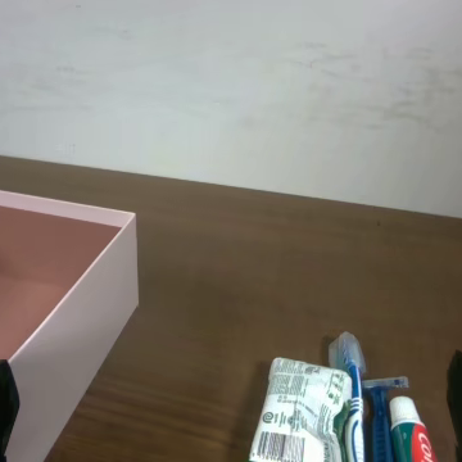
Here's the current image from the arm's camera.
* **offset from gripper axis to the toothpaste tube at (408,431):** 11.9 centimetres to the right and 15.0 centimetres down
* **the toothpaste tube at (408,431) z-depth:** 25.7 centimetres
